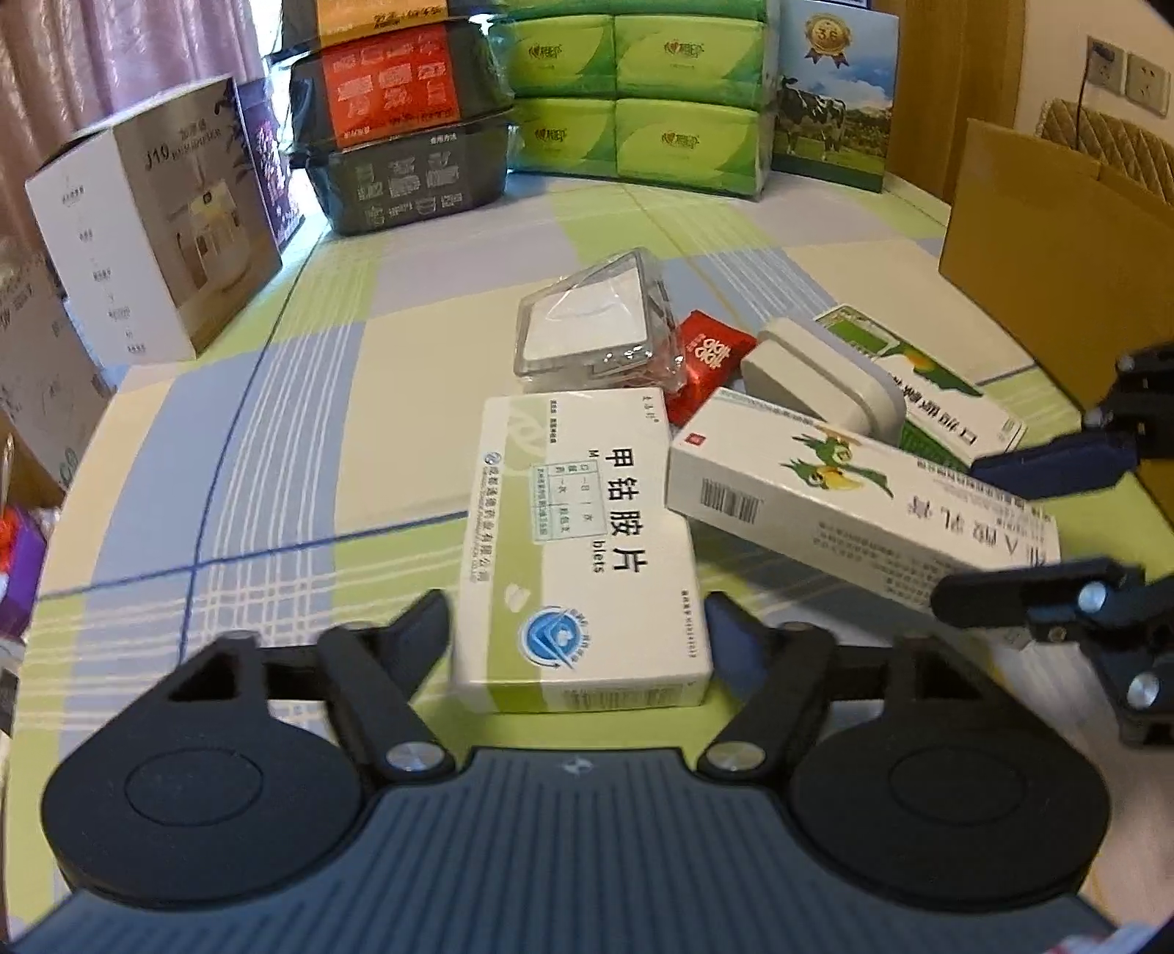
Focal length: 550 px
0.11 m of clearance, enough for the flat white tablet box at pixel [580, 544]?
yes
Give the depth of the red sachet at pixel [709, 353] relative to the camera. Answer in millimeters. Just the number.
237
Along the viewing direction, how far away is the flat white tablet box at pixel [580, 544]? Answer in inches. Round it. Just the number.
7
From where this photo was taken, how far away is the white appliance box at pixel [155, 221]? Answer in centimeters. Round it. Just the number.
24
